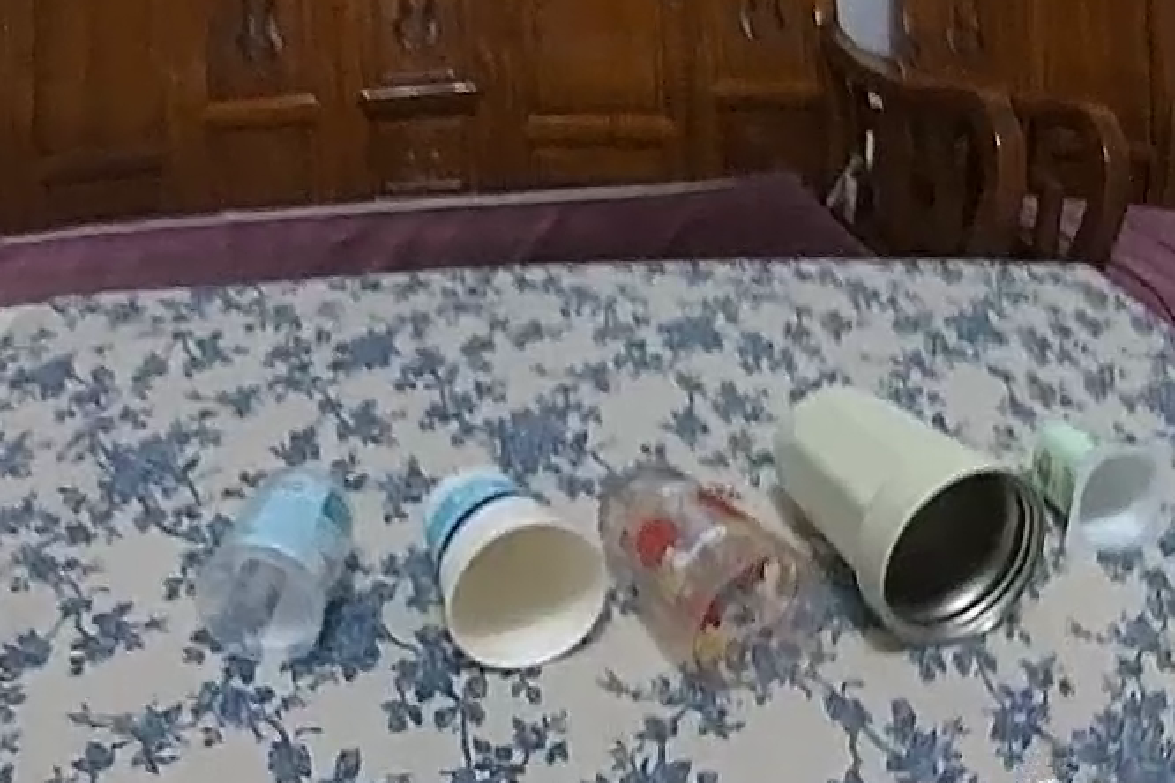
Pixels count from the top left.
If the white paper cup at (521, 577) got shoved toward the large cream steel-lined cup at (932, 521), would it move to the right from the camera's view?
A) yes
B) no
A
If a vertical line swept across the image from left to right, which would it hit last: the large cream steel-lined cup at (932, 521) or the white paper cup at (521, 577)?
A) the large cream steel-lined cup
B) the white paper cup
A
